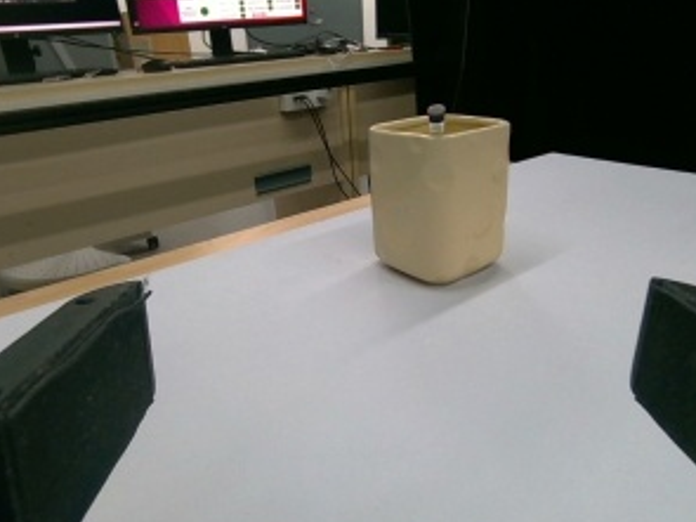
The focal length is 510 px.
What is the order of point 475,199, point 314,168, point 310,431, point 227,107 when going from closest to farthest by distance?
1. point 310,431
2. point 475,199
3. point 227,107
4. point 314,168

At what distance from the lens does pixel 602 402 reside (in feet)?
0.83

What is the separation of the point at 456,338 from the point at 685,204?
0.34 metres

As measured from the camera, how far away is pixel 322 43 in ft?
6.04

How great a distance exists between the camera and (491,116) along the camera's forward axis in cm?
160.0

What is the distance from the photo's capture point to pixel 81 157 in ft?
4.32

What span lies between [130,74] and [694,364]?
160.8 cm

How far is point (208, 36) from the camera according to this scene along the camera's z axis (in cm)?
183.9

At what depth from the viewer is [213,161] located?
1536mm

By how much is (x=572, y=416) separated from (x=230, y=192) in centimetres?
147.0

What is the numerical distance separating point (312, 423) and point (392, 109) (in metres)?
1.73

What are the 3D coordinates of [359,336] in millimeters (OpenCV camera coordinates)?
(7, 47, 322)

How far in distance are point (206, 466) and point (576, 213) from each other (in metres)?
0.42

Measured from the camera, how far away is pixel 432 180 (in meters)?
0.34

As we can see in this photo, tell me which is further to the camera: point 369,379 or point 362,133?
point 362,133

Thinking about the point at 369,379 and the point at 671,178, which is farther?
the point at 671,178

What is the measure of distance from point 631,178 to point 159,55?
1.69 meters

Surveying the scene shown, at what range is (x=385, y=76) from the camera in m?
1.43

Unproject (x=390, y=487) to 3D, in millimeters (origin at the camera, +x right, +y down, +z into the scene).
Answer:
(18, 94, 212)

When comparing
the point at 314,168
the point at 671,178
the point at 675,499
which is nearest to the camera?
the point at 675,499

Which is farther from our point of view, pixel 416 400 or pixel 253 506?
pixel 416 400

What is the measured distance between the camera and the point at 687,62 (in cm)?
113.6

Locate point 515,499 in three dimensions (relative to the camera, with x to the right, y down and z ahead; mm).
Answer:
(67, 95, 203)
